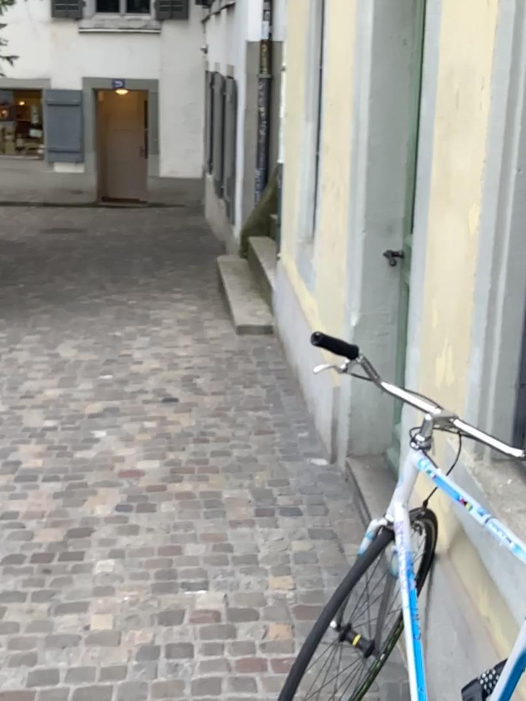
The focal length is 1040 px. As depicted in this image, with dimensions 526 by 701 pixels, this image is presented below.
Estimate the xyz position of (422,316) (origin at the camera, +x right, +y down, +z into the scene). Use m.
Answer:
(0.42, -0.09, 2.79)

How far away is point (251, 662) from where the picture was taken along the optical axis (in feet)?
9.35

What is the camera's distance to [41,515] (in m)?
3.91

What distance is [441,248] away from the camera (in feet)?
8.93

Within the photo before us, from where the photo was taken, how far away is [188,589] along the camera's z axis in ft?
10.8

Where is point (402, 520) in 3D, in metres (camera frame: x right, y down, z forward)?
(0.30, 0.37, 2.28)

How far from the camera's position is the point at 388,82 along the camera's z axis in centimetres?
386

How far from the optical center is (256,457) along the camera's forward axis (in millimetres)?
4490

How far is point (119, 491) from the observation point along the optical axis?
4.14 metres

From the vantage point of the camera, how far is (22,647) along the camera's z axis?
2.92 meters

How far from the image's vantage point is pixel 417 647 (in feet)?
8.35
